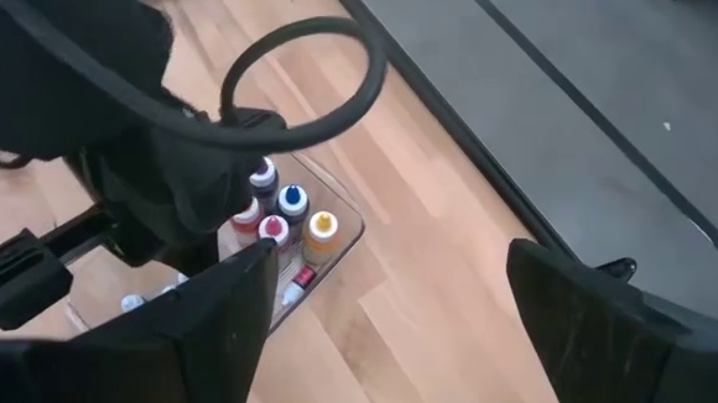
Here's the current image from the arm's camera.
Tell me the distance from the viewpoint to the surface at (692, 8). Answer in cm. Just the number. 218.6
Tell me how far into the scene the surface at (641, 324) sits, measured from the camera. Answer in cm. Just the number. 6.4
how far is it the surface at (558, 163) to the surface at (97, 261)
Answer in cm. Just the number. 165.0
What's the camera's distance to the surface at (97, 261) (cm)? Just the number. 42.6
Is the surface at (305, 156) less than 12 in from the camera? no
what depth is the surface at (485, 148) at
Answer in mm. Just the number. 549
